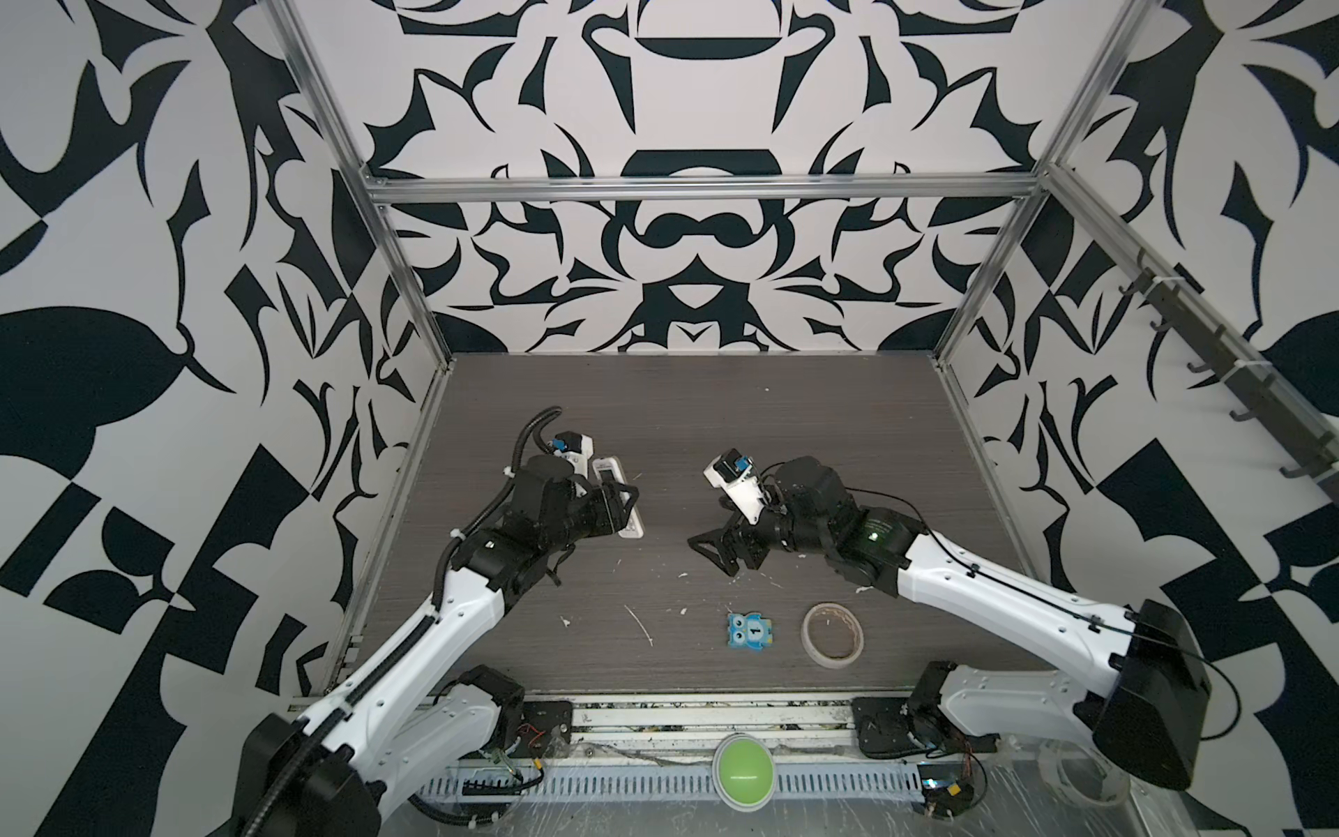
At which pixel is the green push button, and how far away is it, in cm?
(749, 760), 71.5 cm
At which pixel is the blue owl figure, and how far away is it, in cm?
(754, 630), 82.9 cm
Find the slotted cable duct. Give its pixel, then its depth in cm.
(892, 781), 71.9 cm
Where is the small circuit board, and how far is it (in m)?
(943, 782), 0.729 m
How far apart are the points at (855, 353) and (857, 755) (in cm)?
83.4
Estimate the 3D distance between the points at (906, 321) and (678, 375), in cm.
53.7
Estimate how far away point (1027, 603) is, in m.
0.470
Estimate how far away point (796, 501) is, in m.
0.592
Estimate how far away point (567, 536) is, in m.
0.657
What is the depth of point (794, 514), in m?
0.605
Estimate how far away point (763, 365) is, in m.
1.251
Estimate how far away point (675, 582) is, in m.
0.894
